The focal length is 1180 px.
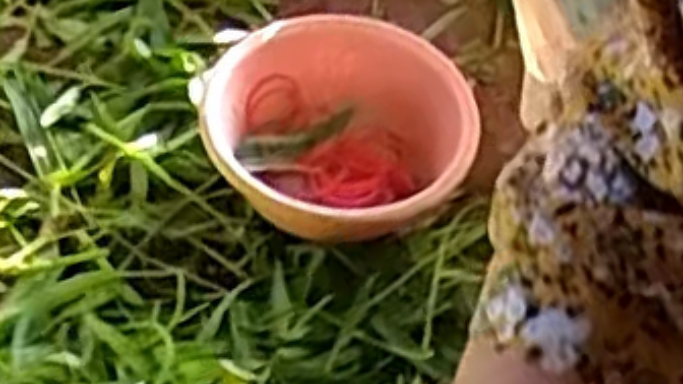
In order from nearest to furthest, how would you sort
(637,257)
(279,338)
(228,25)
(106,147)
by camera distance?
(637,257) → (279,338) → (106,147) → (228,25)

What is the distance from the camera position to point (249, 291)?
78.0cm

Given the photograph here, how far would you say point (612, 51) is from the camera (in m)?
0.356

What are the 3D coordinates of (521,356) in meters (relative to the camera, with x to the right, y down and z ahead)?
(0.054, 0.049, 0.358)

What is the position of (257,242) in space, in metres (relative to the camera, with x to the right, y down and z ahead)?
(-0.057, 0.034, 0.803)

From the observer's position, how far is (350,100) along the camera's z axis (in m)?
0.874

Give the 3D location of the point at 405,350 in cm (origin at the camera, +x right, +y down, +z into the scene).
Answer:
(3.9, 9.7, 72.8)

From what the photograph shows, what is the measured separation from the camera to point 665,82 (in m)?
0.318

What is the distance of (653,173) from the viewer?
340 mm

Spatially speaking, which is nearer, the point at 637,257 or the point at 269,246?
the point at 637,257

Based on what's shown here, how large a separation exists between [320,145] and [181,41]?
0.151m

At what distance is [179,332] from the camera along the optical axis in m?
0.753

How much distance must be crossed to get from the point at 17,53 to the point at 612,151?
68.0 centimetres

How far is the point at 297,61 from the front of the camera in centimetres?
85.1

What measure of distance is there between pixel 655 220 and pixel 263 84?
53.0cm

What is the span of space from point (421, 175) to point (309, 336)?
6.56 inches

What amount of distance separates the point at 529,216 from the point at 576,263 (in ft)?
0.069

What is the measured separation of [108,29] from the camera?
3.056ft

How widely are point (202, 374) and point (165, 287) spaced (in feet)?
0.278

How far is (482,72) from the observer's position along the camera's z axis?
0.923 meters

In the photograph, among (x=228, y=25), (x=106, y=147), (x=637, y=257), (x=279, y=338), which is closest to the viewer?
(x=637, y=257)

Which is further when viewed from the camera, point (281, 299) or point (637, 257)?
point (281, 299)

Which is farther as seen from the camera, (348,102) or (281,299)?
(348,102)
